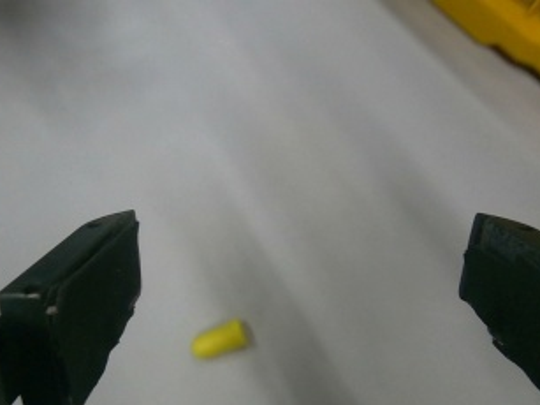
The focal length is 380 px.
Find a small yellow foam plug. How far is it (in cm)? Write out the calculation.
Position in the image: (224, 338)
Opposite edges: (193, 348), (244, 331)
Apparent span = √((244 - 193)² + (348 - 331)²) = 54 px
Physical span ≈ 2.4 cm
Depth = focal length · physical span / apparent span = 380 · 2.4 / 54 = 16.9 cm
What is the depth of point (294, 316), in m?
0.18
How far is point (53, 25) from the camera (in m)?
0.26
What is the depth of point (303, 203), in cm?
20.4
